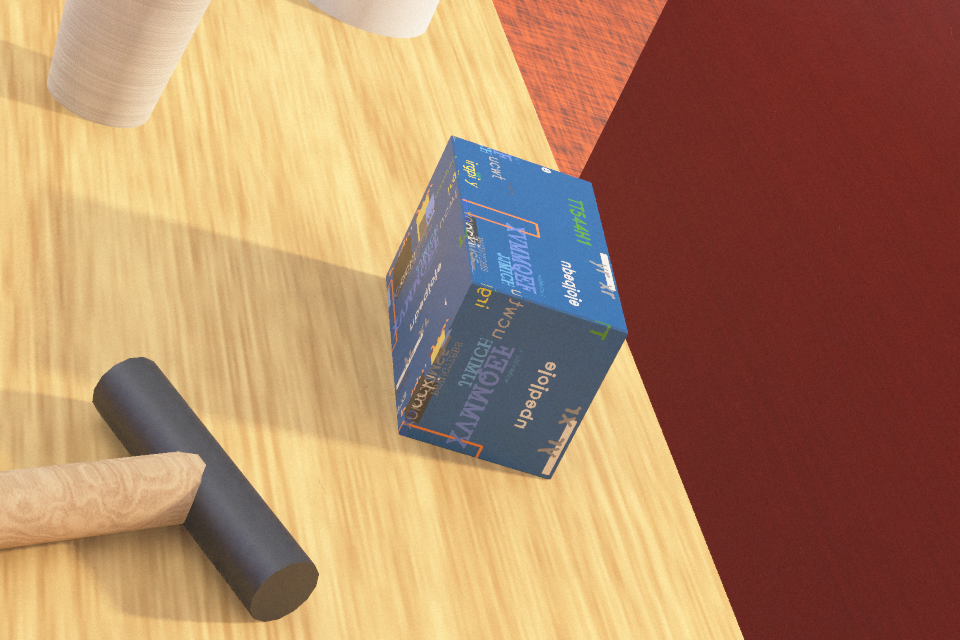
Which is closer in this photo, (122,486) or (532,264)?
(122,486)

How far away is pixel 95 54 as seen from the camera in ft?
3.211

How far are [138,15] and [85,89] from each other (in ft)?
0.151

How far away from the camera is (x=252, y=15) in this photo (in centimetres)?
115.8

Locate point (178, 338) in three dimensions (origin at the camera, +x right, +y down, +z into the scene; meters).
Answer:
(-0.117, 0.007, 0.882)

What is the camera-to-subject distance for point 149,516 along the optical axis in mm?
759

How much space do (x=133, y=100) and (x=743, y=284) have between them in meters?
0.804

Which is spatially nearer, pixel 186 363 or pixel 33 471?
pixel 33 471

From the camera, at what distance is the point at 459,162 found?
934mm

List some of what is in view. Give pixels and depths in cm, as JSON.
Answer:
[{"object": "box", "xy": [501, 310], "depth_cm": 86.1}]

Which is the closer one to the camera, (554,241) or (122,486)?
(122,486)

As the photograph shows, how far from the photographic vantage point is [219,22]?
1135mm

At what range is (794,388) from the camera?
1.606 meters

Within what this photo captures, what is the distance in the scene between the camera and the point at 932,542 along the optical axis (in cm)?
140.3

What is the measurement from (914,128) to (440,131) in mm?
514

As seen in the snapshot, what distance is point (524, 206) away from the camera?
0.924 m

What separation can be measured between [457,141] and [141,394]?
213 millimetres

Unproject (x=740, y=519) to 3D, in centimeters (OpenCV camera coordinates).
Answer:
(18.7, 14.4, 163.3)
